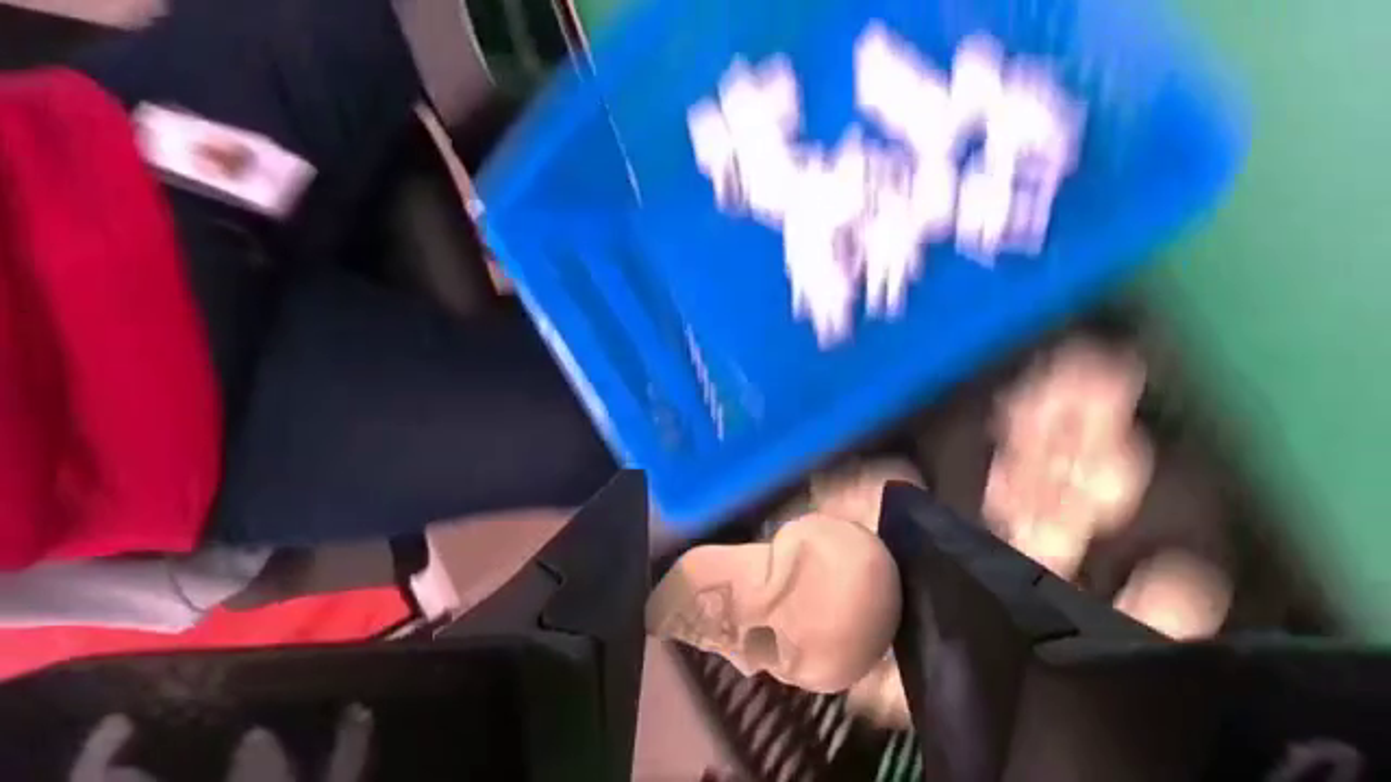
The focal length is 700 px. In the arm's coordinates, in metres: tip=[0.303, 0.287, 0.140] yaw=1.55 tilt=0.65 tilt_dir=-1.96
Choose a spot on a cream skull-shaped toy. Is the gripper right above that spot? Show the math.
Cream skull-shaped toy: at (785, 604)
Going straight down, the gripper lands at: (958, 415)
Error right in the picture: about 0.012 m (measured in the arm's xy plane; from this camera angle, the point appears left of the landing spot)
Error up in the picture: about -0.006 m
Picture right, in the arm's axes = (cos(yaw), sin(yaw)) = (cos(1.55), sin(1.55)) = (0.021, 1.000)
Picture up, in the arm's axes = (-sin(yaw), cos(yaw)) = (-1.000, 0.021)
Move = error right * picture right + error up * picture up = 0.012 * (0.021, 1.000) + (-0.006) * (-1.000, 0.021) = (0.006, 0.012) m
New position = tip + move = (0.303, 0.287) + (0.006, 0.012) = (0.309, 0.299) m
Distance to move = sqrt(0.006^2 + 0.012^2) = 0.013 m
Lined up (within 0.02 m)? 0.013 < 0.02, so yes
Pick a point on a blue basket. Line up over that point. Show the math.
Blue basket: at (727, 400)
Going straight down, the gripper lands at: (958, 415)
Error right in the picture: about -0.071 m
Error up in the picture: about 0.000 m
Picture right, in the arm's axes = (cos(yaw), sin(yaw)) = (cos(1.55), sin(1.55)) = (0.021, 1.000)
Picture up, in the arm's axes = (-sin(yaw), cos(yaw)) = (-1.000, 0.021)
Move = error right * picture right + error up * picture up = -0.071 * (0.021, 1.000) + 0.000 * (-1.000, 0.021) = (-0.001, -0.071) m
New position = tip + move = (0.303, 0.287) + (-0.001, -0.071) = (0.302, 0.216) m
Distance to move = sqrt((-0.001)^2 + (-0.071)^2) = 0.071 m
Lined up before the move (within 0.02 m)? 0.071 >= 0.02, so no
